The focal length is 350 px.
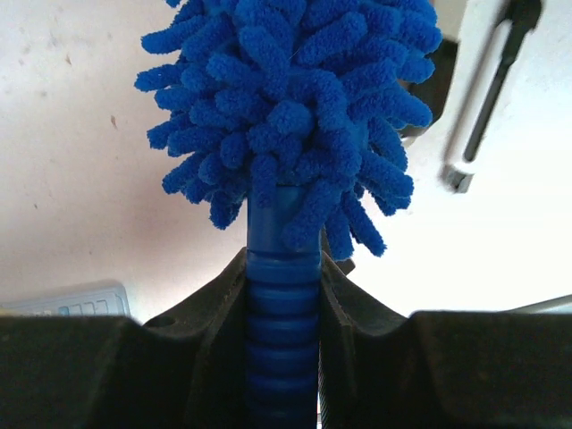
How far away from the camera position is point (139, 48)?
287mm

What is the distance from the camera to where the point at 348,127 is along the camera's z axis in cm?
9.8

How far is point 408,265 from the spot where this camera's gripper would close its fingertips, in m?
0.178

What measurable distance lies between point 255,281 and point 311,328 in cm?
2.3

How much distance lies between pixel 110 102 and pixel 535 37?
1.156 feet

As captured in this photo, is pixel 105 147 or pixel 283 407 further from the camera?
pixel 105 147

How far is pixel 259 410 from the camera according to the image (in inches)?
4.25

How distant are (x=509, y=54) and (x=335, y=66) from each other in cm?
24.6

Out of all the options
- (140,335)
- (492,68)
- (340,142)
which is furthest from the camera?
(492,68)

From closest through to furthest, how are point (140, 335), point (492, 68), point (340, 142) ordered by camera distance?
point (140, 335), point (340, 142), point (492, 68)

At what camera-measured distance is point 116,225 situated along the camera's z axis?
292 mm

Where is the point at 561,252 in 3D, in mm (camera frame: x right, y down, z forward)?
(230, 32, 290)

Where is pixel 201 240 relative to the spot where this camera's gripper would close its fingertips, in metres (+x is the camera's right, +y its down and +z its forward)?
(-0.069, 0.004, 0.143)

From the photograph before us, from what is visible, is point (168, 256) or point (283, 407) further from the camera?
point (168, 256)

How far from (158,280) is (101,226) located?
2.59 inches

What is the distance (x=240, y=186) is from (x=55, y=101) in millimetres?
268

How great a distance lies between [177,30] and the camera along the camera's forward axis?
0.350 ft

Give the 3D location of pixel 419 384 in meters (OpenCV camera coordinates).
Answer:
(0.016, 0.020, 0.042)

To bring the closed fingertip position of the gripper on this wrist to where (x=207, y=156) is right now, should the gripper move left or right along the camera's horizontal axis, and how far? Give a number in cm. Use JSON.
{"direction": "left", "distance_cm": 2.1}

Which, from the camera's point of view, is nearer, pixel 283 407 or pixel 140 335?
pixel 140 335

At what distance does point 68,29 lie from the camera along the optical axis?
0.287 m

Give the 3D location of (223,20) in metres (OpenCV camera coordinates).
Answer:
(-0.018, -0.055, 0.100)

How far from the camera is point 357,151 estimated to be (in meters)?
0.096

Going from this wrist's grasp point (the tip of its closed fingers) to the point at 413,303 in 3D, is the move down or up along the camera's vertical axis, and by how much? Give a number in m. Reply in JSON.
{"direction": "down", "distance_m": 0.057}

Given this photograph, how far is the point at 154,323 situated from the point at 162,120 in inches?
9.81

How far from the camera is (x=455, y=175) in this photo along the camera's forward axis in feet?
0.920

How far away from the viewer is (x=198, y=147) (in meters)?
0.104
